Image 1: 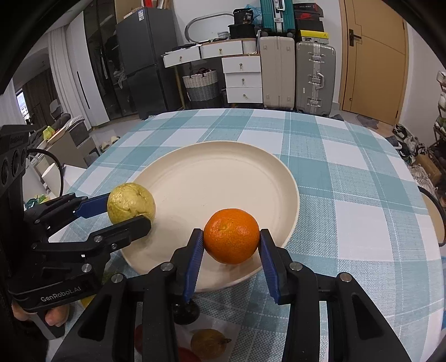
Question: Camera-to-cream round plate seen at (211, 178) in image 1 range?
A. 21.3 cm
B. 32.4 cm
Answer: A

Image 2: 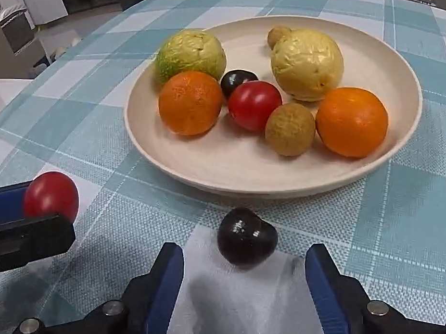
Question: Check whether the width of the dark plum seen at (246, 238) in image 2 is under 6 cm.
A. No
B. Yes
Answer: B

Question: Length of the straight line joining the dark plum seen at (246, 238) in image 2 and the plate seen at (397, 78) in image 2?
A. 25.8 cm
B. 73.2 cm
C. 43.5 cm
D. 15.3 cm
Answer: D

